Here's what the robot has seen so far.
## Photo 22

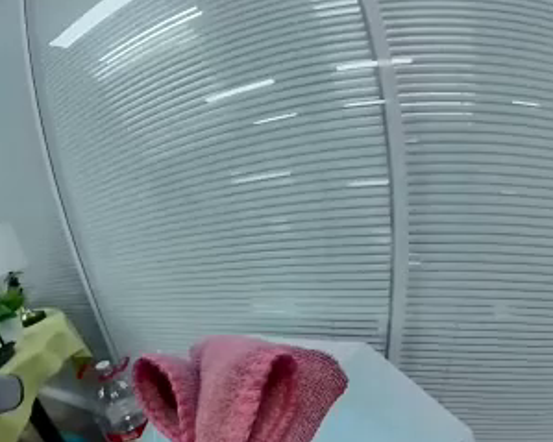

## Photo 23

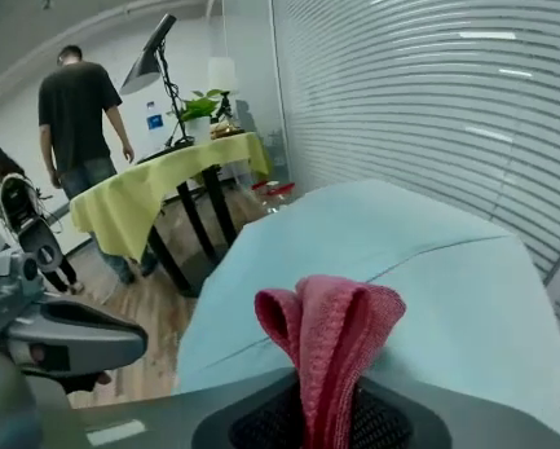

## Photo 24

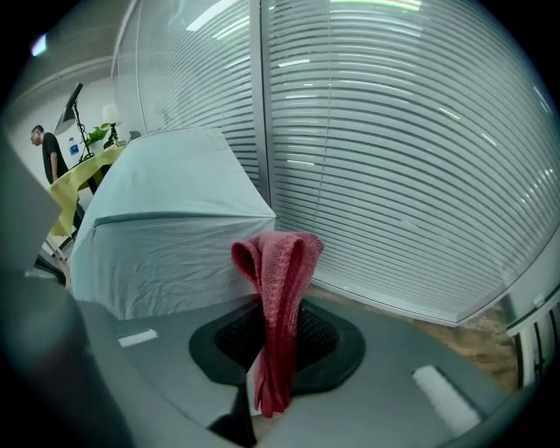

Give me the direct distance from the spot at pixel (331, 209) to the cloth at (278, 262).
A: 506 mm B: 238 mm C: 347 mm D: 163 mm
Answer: C: 347 mm
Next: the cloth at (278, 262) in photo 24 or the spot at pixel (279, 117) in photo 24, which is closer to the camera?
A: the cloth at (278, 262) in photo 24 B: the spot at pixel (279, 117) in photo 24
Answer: A: the cloth at (278, 262) in photo 24
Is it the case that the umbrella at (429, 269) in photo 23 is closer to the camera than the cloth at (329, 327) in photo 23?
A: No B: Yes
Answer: A: No
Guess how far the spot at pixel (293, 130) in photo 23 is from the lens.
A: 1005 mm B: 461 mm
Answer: A: 1005 mm
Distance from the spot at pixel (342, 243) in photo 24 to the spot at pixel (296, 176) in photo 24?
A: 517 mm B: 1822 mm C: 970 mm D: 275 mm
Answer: D: 275 mm
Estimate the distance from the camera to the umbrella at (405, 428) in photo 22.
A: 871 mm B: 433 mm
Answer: B: 433 mm
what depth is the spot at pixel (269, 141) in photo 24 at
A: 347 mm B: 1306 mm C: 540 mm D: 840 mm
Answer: A: 347 mm
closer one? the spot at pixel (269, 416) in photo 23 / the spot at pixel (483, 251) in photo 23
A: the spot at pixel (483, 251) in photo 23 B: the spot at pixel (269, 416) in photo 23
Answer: B: the spot at pixel (269, 416) in photo 23
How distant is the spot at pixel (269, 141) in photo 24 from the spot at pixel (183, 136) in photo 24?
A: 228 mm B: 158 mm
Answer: A: 228 mm
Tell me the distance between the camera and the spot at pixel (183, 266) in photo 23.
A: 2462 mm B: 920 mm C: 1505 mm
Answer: C: 1505 mm
